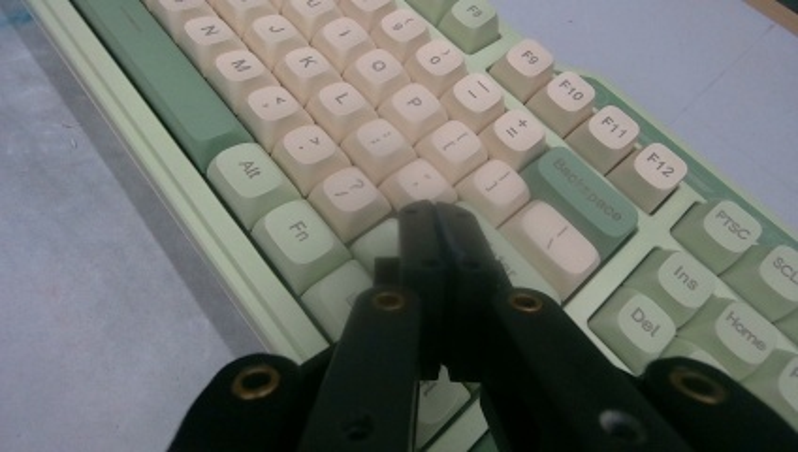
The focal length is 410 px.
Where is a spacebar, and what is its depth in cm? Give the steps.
Position in the image: (206, 129)
Endpoints: (137, 89), (182, 54)
Span in pixels = sqrt((182 - 137)^2 + (89 - 54)^2) = 57 px
True span ≈ 1.7 cm
Depth = focal length * true span / span in pixels = 410 * 1.7 / 57 = 12.2 cm
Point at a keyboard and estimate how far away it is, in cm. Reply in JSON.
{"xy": [305, 113], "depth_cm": 12.7}
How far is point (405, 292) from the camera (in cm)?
7.3
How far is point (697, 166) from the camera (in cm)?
14.3
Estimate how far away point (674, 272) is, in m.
0.12
